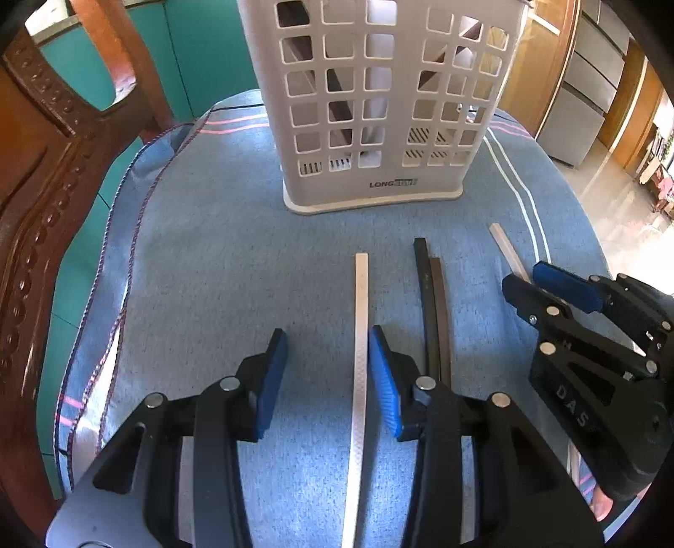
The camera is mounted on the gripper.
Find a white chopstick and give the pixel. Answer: 359,358
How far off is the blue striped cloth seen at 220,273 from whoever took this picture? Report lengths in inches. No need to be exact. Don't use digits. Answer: six inches
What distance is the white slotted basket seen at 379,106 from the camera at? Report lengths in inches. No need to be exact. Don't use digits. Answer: four inches
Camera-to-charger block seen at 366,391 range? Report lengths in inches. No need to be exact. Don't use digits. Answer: can't see any charger block
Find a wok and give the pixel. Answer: no wok in view
